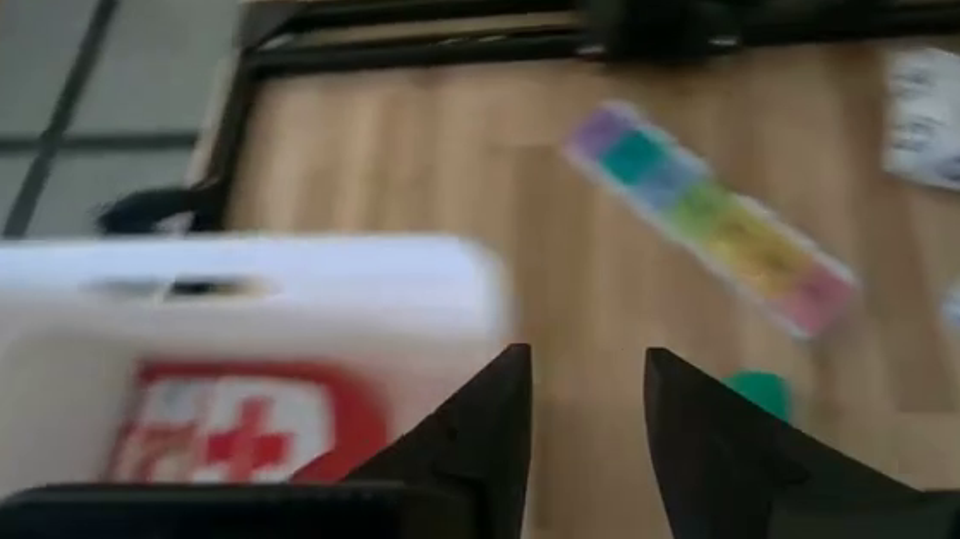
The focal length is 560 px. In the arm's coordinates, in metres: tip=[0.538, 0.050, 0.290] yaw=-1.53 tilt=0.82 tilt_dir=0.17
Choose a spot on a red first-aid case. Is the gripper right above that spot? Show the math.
Red first-aid case: pixel (234, 433)
Where the gripper would land: (622, 499)
Offset right in the picture ≈ -0.209 m
Offset up in the picture ≈ 0.029 m
Picture right, in the arm's axes = (cos(yaw), sin(yaw)) = (cos(-1.53), sin(-1.53)) = (0.041, -0.999)
Picture up, in the arm's axes = (-sin(yaw), cos(yaw)) = (0.999, 0.041)
Move = offset right × picture right + offset up × picture up = -0.209 × (0.041, -0.999) + 0.029 × (0.999, 0.041) = (0.020, 0.210) m
Target = tip + move = (0.538, 0.050) + (0.020, 0.210) = (0.558, 0.260) m
Distance to move = √(0.020² + 0.210²) = 0.211 m
Lined up (within 0.02 m)? 0.211 ≥ 0.02, so no
